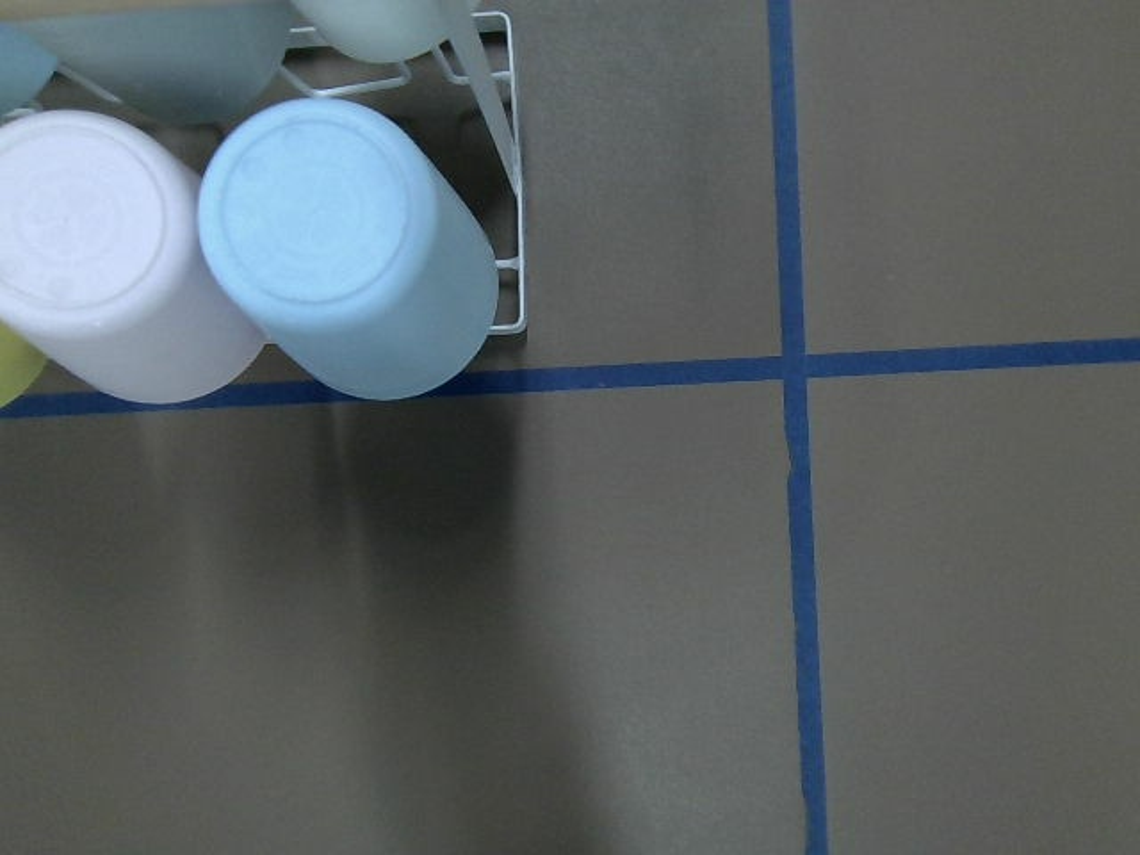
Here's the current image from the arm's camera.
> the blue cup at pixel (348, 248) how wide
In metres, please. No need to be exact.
0.06 m
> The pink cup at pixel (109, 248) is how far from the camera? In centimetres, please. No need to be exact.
20 cm
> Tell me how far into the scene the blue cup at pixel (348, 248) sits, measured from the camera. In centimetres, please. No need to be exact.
19 cm
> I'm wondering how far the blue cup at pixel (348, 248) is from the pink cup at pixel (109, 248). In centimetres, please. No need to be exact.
6 cm
